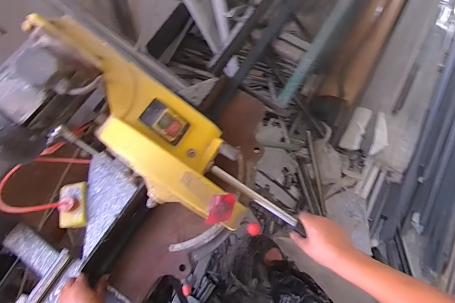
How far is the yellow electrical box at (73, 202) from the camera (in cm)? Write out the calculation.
Edges: (71, 183), (72, 228)
True size ≈ 11.0 cm
Size in the image = √((72 − 71)² + (228 − 183)²) = 45 px
Focal length ≈ 310 px
Distance = focal length × true size ÷ size in the image = 310 × 11.0 ÷ 45 = 75.8 cm
